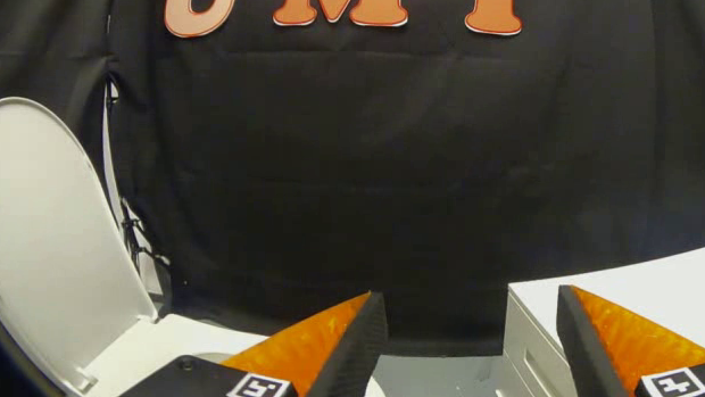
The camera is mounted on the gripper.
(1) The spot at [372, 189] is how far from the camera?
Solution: From where the picture was taken, the spot at [372, 189] is about 42.1 inches away.
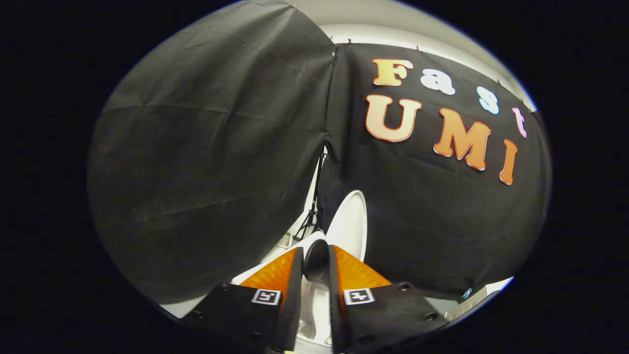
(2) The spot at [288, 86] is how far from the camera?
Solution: From where the picture was taken, the spot at [288, 86] is about 30.8 inches away.
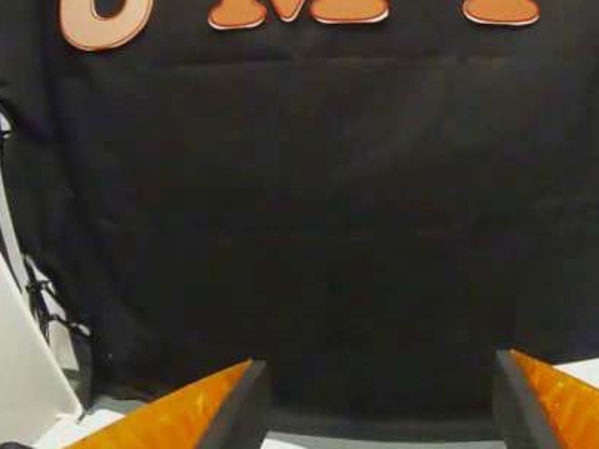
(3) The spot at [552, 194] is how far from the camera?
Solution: From where the picture was taken, the spot at [552, 194] is about 36.6 inches away.
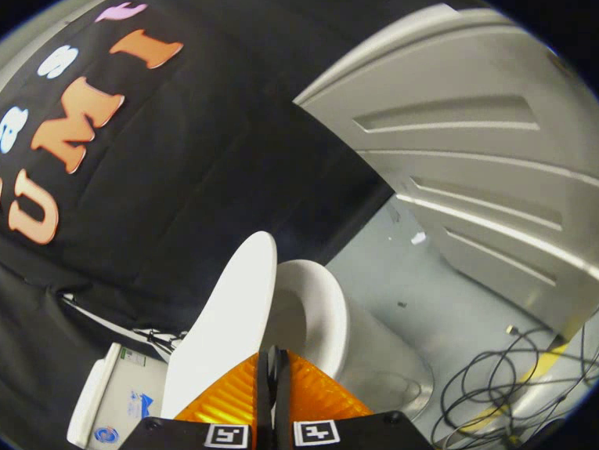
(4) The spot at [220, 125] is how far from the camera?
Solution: From where the picture was taken, the spot at [220, 125] is about 33.7 inches away.
